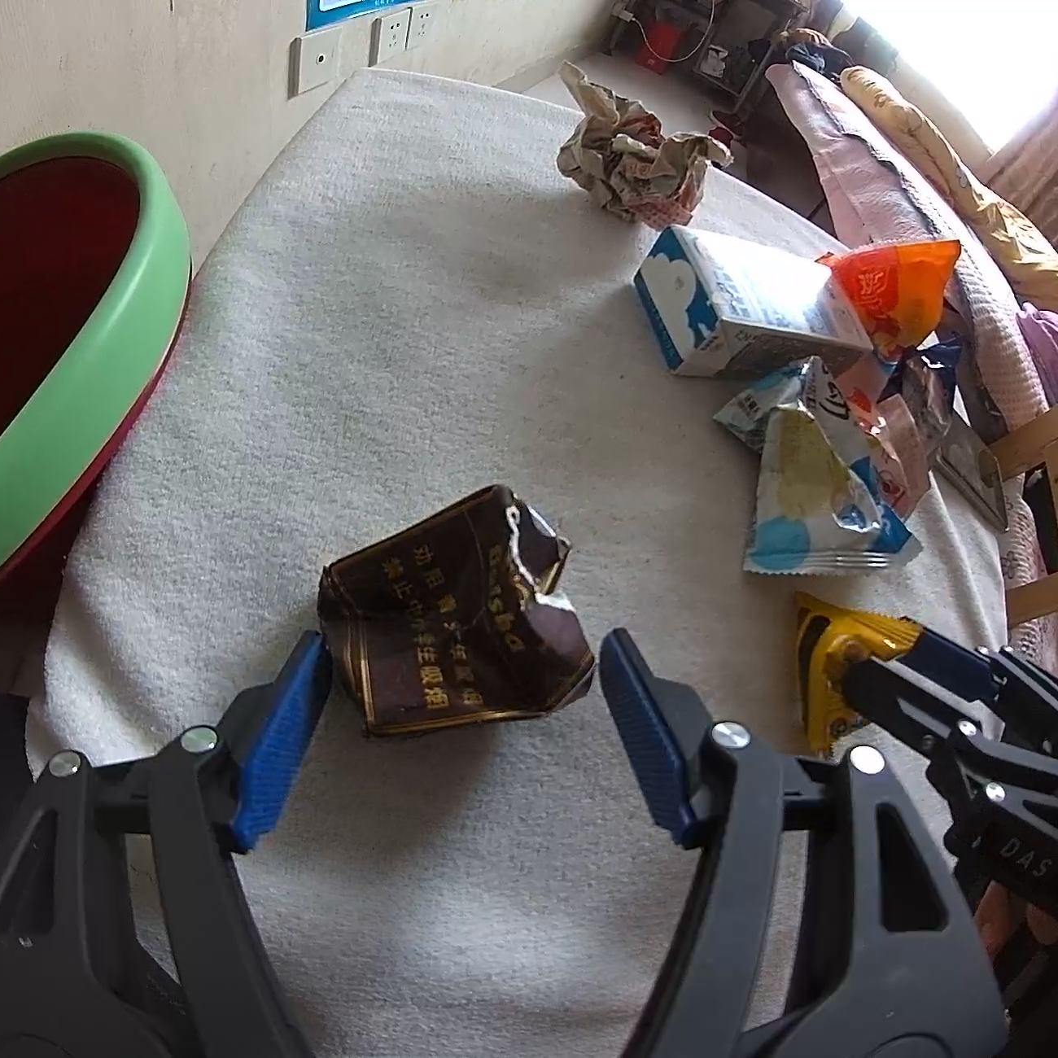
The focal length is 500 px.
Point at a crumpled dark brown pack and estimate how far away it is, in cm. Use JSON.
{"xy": [456, 619], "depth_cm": 10.9}
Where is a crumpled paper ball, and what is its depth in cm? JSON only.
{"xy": [636, 163], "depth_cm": 17.0}
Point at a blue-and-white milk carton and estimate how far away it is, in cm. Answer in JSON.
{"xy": [733, 310], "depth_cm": 15.0}
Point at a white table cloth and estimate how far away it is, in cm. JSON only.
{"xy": [391, 326], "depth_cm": 16.1}
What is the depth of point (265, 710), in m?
0.086
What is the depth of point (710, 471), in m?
0.171
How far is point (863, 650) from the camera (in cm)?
12.2
